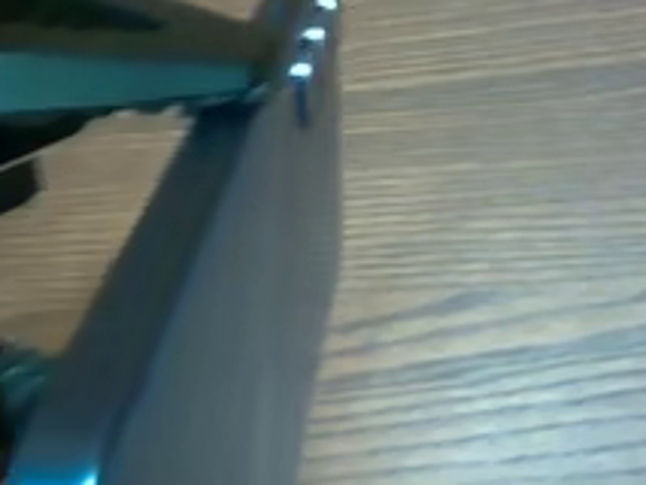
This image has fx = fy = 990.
Of the surface at <459, 419> and the surface at <480, 13>, the shallower in depth is the surface at <459, 419>.
The camera depth at the surface at <65, 222> is 17.0 inches.
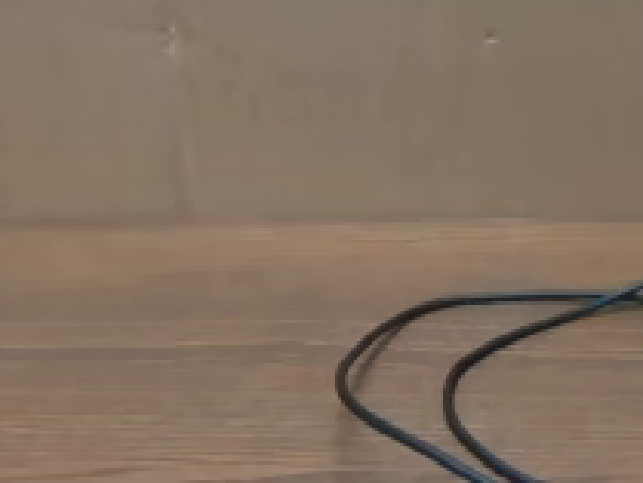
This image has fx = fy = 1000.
The camera depth at the surface at <367, 176> is 24.8 inches.
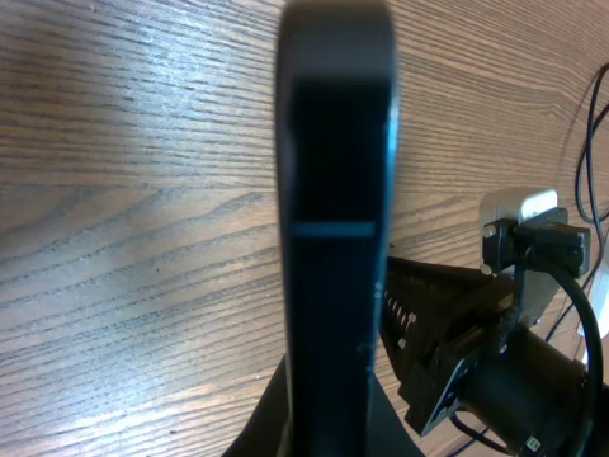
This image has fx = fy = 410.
The camera depth at the surface at <55, 88> is 6.7 inches.
